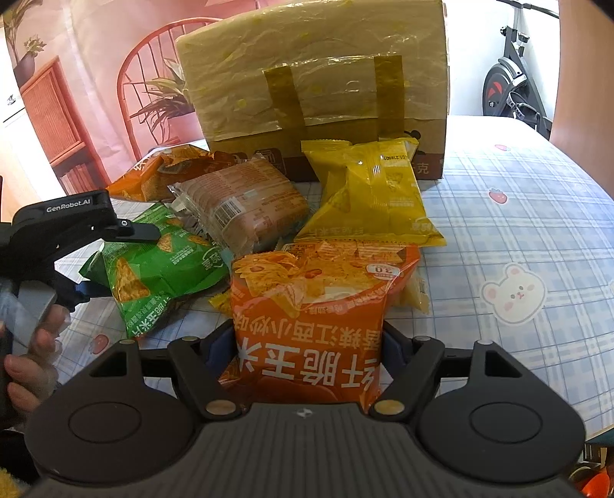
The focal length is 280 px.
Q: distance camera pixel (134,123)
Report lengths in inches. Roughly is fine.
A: About 24 inches from the camera.
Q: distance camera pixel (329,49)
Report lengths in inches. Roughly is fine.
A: About 9 inches from the camera.
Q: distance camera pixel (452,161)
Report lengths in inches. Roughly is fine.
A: About 13 inches from the camera.
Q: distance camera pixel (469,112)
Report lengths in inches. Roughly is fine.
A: About 53 inches from the camera.
